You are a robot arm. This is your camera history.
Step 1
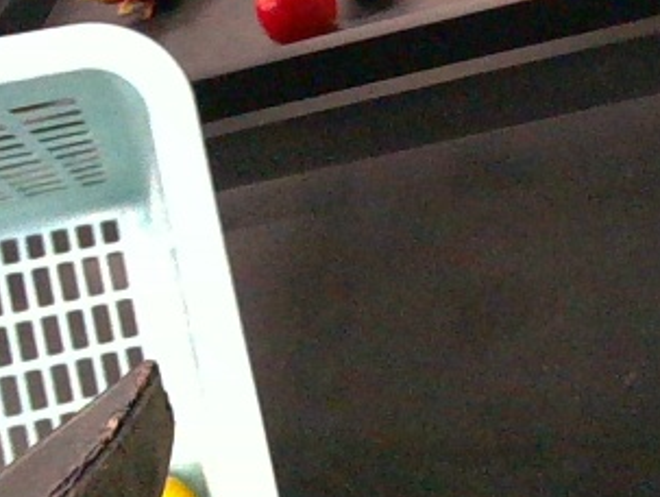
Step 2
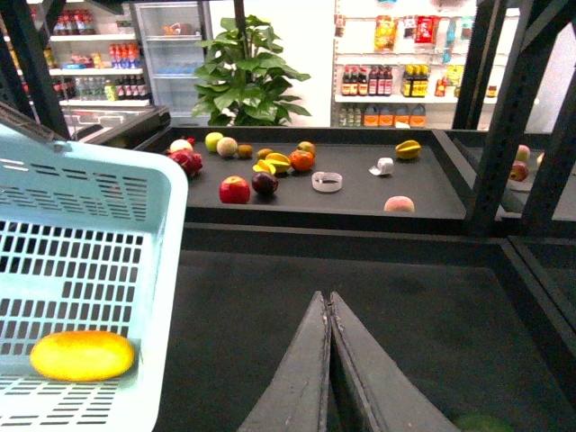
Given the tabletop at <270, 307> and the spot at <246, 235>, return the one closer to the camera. The tabletop at <270, 307>, I think.
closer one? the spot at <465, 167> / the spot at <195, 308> The spot at <195, 308> is closer to the camera.
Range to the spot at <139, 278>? Around 51.8 cm.
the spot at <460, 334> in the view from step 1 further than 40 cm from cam Yes
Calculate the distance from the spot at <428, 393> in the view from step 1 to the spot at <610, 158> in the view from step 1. 26.2 cm or so.
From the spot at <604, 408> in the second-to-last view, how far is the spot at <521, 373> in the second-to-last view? I'd say 6.5 cm.
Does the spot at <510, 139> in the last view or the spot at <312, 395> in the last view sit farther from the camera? The spot at <510, 139> in the last view, it's more distant.
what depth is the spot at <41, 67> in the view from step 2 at 79.9 cm, roughly.
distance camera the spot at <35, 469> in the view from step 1 It's 8.4 cm away.
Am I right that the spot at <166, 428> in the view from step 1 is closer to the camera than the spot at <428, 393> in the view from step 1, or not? Yes
